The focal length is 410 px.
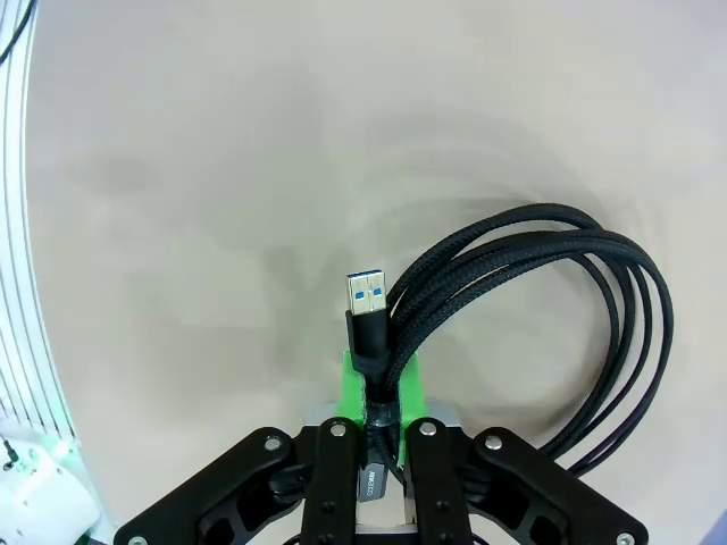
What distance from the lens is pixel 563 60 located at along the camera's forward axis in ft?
0.480

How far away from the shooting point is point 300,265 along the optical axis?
0.178 metres

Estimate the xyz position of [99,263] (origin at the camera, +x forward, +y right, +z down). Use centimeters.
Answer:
(18.0, -13.6, -0.9)

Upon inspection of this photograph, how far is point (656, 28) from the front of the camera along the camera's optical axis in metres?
0.136

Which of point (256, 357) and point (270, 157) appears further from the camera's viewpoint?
point (256, 357)

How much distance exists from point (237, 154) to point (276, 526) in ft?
0.753

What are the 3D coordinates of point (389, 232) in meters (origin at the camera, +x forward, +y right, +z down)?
(0.173, 0.010, -0.021)

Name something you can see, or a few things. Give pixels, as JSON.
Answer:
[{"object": "coiled cable", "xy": [545, 329]}]

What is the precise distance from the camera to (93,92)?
0.501 feet

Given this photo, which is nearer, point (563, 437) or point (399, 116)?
point (399, 116)

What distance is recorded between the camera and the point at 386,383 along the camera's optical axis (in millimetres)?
138

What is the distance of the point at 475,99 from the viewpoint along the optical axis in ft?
0.506

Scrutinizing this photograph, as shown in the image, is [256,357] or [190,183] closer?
[190,183]

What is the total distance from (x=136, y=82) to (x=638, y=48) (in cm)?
23.6

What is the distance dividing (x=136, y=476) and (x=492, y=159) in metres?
0.287

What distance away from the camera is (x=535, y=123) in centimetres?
15.6

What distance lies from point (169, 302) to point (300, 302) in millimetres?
66

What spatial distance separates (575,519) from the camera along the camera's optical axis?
0.237 ft
